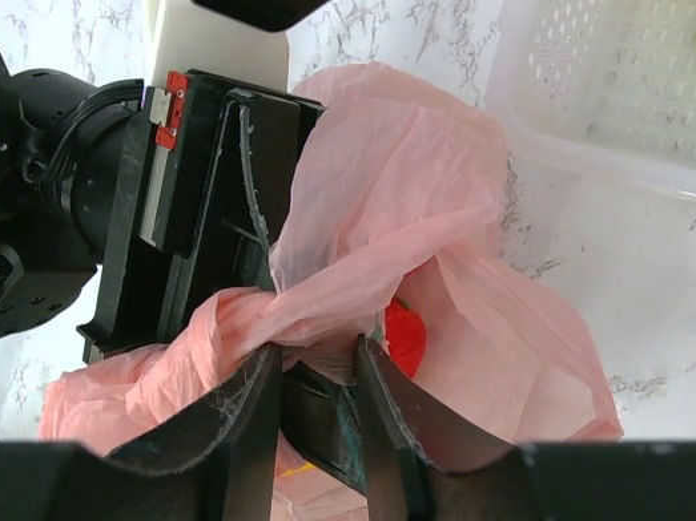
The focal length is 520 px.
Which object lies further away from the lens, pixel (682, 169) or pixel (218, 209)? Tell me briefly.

Pixel (682, 169) lies farther out.

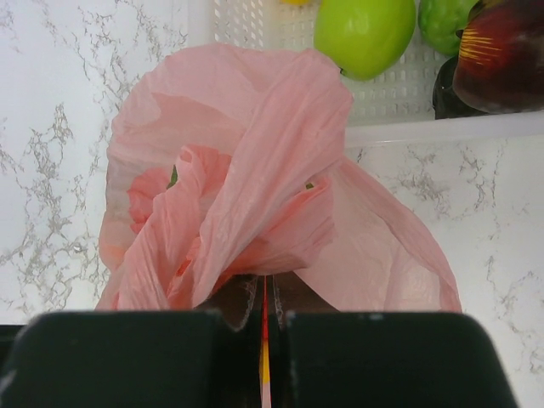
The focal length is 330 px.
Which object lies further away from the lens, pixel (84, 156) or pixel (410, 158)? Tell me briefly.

Pixel (84, 156) lies farther out.

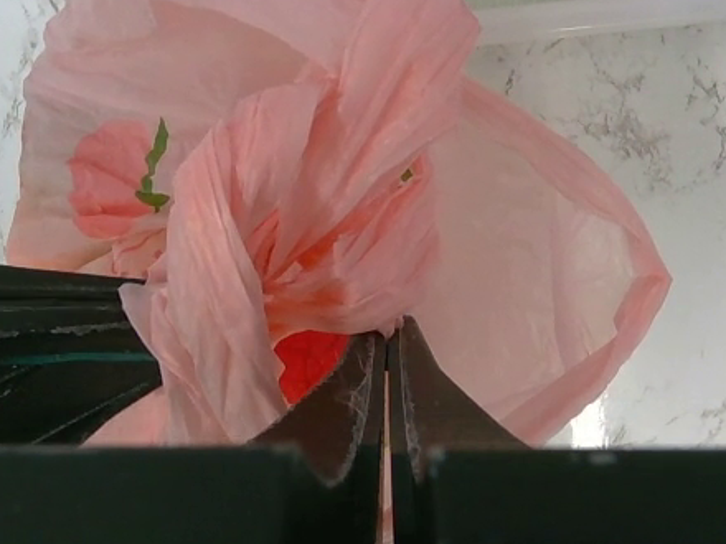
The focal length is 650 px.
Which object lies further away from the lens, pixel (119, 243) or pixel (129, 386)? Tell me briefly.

Pixel (119, 243) lies farther out.

